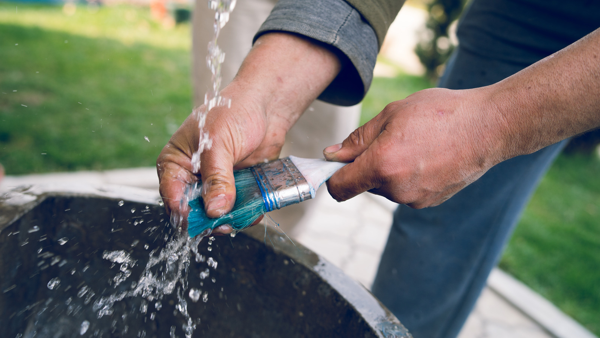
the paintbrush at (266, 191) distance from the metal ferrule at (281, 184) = 14mm.
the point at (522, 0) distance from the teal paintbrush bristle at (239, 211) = 355mm.
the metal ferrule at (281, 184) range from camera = 370mm.
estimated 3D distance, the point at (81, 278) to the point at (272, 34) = 273mm.
